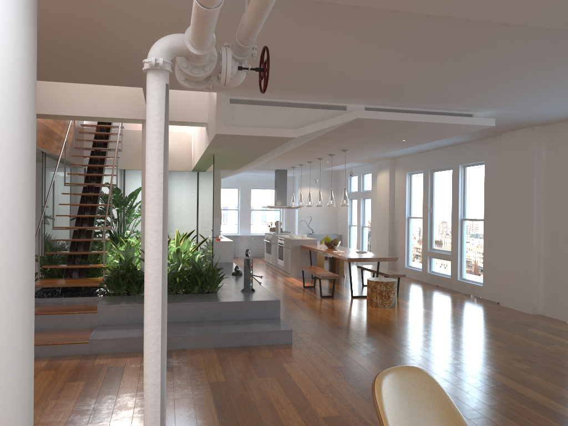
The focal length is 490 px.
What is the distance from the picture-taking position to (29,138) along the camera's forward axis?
2.13 metres

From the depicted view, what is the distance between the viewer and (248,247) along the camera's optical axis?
1539cm

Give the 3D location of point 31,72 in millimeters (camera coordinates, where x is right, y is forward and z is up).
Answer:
(-1098, 2142, 612)

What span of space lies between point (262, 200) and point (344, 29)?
12.3 metres

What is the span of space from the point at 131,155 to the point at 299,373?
284 inches

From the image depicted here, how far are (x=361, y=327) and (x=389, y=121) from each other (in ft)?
8.40

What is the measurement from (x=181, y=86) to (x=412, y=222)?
23.8ft

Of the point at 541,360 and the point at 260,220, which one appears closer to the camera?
the point at 541,360

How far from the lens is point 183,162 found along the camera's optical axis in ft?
34.4

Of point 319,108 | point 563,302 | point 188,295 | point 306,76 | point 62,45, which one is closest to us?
point 62,45

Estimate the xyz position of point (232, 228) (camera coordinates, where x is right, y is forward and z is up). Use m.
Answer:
(-1.60, 15.38, -0.49)

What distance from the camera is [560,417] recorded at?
350 centimetres

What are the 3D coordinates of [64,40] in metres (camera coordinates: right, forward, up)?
(-1.64, 3.68, 1.29)

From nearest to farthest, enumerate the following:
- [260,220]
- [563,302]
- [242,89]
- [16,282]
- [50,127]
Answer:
[16,282] < [242,89] < [563,302] < [50,127] < [260,220]

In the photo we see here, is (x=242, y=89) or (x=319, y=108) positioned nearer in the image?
(x=242, y=89)

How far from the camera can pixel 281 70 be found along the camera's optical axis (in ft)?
14.4

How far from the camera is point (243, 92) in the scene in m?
5.25

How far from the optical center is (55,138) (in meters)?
7.50

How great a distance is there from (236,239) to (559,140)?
10.1 m

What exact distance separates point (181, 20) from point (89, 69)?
1591 millimetres

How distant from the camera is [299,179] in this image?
1520 centimetres

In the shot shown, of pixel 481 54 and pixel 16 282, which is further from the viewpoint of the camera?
pixel 481 54

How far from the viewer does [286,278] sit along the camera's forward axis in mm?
10485
